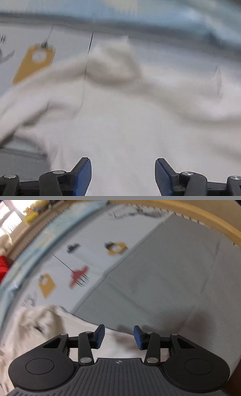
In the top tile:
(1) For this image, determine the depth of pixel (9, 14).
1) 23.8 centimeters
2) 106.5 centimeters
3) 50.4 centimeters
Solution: 3)
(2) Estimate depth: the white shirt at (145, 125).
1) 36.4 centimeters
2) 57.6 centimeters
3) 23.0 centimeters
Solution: 1)
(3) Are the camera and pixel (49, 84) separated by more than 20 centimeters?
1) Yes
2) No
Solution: 1)
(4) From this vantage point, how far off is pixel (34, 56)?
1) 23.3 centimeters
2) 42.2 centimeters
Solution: 2)
